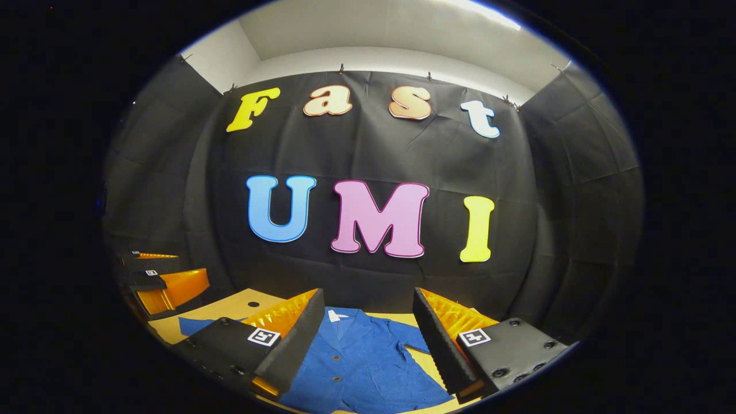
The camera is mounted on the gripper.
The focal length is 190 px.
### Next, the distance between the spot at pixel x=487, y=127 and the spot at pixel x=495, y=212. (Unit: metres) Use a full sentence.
The distance separating the spot at pixel x=487, y=127 and the spot at pixel x=495, y=212 is roughly 0.537 metres.

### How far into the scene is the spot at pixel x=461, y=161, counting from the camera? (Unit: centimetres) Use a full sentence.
The estimated depth of the spot at pixel x=461, y=161 from the camera is 71.5 centimetres.

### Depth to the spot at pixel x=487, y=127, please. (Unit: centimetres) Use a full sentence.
Seen from the camera, the spot at pixel x=487, y=127 lies at a depth of 75.2 centimetres.

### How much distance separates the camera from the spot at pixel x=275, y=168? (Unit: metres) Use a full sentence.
The spot at pixel x=275, y=168 has a depth from the camera of 0.729 metres.

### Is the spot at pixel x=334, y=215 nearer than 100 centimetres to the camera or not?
Yes.

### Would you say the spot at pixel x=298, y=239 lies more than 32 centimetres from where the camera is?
Yes.

